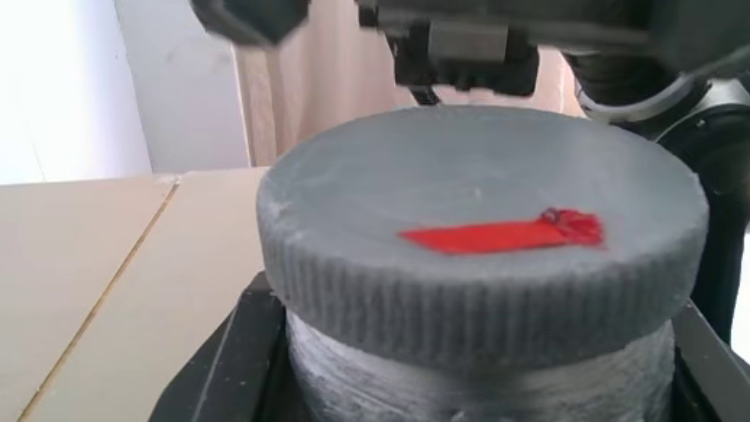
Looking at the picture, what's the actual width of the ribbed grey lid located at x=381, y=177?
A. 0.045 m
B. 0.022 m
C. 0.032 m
A
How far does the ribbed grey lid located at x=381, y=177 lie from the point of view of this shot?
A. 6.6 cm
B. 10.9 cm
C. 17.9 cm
A
